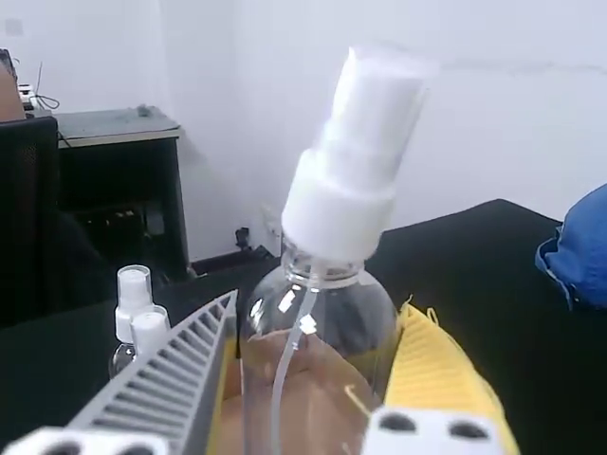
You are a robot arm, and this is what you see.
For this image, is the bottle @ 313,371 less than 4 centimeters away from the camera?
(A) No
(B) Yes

A

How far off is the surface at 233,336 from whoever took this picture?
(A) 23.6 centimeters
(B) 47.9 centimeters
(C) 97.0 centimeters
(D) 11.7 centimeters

D

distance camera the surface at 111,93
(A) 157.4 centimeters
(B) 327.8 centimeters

A

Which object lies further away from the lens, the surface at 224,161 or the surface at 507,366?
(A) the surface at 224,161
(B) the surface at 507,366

A

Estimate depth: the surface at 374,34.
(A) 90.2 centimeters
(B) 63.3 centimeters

A

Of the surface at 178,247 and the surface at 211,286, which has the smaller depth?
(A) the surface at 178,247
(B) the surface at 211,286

B

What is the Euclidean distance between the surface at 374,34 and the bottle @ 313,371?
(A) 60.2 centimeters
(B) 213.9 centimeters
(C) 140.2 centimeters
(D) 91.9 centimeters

D

